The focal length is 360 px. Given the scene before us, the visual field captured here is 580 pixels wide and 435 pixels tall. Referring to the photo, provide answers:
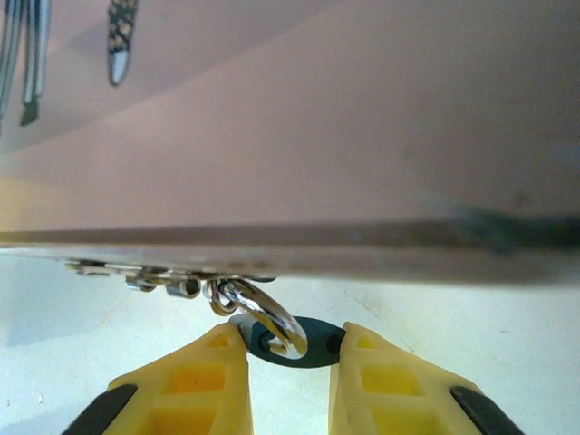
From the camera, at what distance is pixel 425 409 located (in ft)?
0.19

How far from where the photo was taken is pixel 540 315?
84mm

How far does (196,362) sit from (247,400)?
1.6cm

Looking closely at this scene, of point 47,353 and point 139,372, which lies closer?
point 139,372

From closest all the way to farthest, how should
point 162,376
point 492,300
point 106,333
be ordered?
point 162,376, point 492,300, point 106,333

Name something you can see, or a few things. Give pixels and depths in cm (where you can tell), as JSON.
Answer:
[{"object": "pale table", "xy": [471, 353], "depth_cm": 9.1}, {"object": "tin", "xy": [362, 136]}, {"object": "short silvery links", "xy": [168, 283]}, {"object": "padlock", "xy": [308, 352]}, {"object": "ring", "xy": [267, 315]}]

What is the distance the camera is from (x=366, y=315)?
0.354 ft

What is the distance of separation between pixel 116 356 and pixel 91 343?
0.03 metres

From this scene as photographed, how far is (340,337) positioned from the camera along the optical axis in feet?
0.28

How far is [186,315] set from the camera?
0.503ft

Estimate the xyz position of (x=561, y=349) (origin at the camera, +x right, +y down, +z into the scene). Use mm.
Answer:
(63, 30, 81)

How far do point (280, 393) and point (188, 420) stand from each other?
71 mm

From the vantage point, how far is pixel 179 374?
69mm

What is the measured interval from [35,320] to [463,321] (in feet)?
0.87

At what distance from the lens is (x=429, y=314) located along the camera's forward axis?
0.321 feet

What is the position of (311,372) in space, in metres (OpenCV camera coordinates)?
(0.008, 0.051, 0.117)

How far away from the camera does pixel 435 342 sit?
0.10 meters

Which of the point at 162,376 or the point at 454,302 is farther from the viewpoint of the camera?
the point at 454,302
